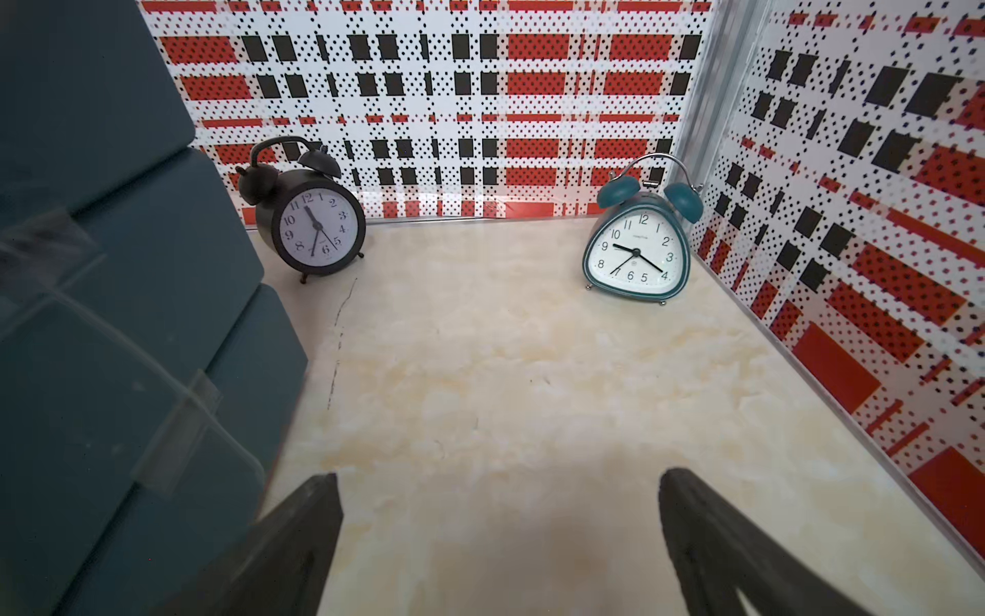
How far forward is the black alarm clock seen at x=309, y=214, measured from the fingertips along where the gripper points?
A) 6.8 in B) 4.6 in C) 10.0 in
C)
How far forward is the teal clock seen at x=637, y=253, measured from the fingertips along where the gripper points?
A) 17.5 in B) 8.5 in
B)
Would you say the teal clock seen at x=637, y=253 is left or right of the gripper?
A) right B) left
A)
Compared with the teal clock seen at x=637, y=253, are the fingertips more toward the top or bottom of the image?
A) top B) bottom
B)
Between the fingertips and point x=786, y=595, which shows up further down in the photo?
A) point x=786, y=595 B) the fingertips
A)
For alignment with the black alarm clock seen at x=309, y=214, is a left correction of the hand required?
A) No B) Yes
B)
